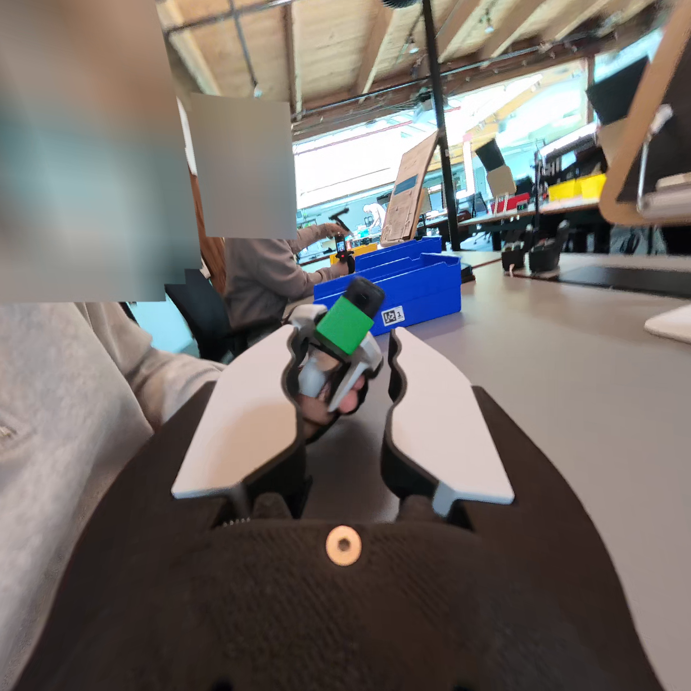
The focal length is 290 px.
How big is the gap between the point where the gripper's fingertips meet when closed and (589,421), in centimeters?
23.1

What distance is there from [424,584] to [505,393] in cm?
29.8

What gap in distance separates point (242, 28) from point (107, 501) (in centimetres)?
512.5

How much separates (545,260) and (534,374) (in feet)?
1.481

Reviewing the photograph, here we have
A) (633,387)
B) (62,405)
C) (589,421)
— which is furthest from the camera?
(633,387)

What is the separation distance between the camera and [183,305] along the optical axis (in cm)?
115.0

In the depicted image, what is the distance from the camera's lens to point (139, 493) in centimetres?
6.2

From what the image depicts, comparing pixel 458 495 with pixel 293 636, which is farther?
pixel 458 495

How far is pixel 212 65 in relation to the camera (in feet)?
12.573

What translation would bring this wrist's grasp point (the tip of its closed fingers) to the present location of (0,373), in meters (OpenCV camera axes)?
(-0.222, 0.025, 0.042)

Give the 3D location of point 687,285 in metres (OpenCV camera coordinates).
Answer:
(0.476, -0.084, 0.404)

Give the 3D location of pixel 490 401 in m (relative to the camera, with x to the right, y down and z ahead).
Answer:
(0.044, 0.017, 0.088)

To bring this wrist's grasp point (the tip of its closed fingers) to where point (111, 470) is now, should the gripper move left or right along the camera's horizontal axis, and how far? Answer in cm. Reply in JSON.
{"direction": "left", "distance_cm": 20.4}

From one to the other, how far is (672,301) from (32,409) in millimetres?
667

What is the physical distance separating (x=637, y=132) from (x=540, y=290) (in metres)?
0.275

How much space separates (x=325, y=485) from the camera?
9.99 inches

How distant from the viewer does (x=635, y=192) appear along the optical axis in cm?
29.9

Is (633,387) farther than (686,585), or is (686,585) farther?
(633,387)

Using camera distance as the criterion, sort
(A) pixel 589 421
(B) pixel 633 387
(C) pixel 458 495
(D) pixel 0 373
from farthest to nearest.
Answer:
(B) pixel 633 387 → (A) pixel 589 421 → (D) pixel 0 373 → (C) pixel 458 495

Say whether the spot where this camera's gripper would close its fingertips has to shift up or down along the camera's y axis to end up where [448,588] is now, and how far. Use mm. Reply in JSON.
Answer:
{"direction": "down", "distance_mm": 45}

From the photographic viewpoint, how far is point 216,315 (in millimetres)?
1358

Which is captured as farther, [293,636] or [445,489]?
[445,489]

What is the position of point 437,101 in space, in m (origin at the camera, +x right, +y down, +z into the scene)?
(0.459, -1.214, 1.442)

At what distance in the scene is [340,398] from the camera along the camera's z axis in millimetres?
209

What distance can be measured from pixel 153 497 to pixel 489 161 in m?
3.132

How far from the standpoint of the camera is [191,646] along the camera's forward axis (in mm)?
40

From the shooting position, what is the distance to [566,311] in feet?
1.426
